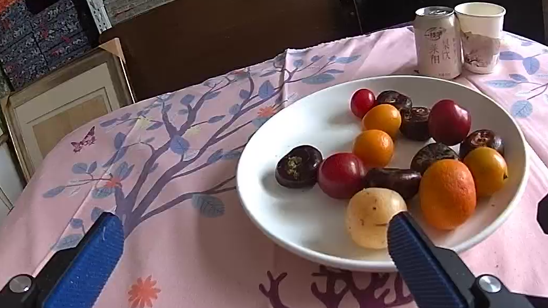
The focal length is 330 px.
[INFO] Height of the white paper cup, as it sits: 8.2 centimetres
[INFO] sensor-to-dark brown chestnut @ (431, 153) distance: 23.4 centimetres
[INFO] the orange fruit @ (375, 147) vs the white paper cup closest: the orange fruit
